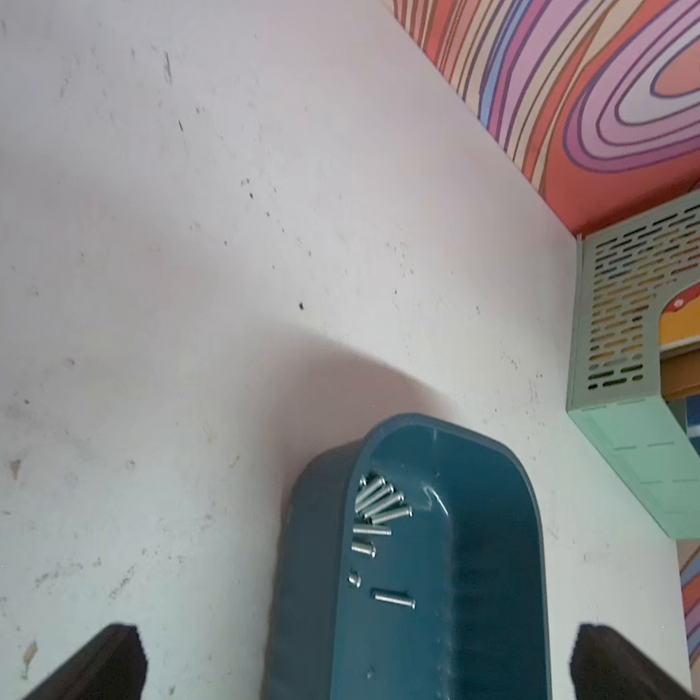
Q1. my fingertips and the long thin silver screw at 401,599, less than 28cm apart?
A1. Yes.

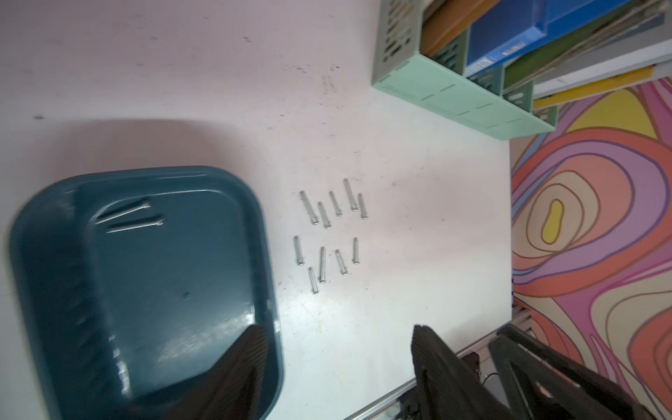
Q2. my fingertips and the tray at 138,302, less than 20cm apart?
A2. No.

